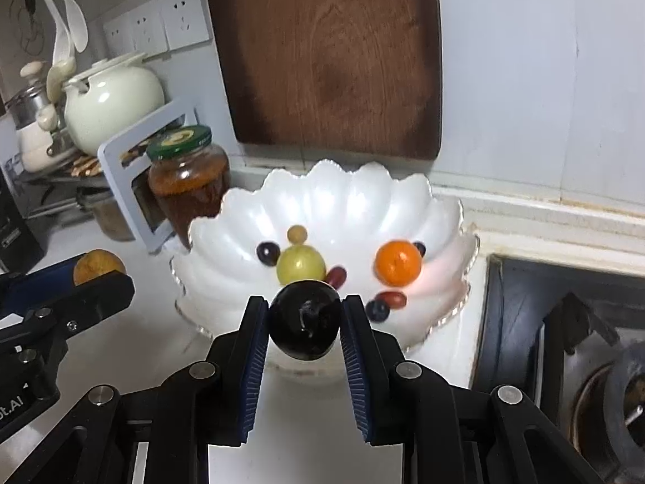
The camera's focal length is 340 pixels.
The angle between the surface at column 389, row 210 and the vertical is 39°.
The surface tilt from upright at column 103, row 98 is 11°.
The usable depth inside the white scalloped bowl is 6.1 cm.
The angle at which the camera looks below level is 39°.
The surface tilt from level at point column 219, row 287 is 48°.
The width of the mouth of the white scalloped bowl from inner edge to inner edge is 26.6 cm.
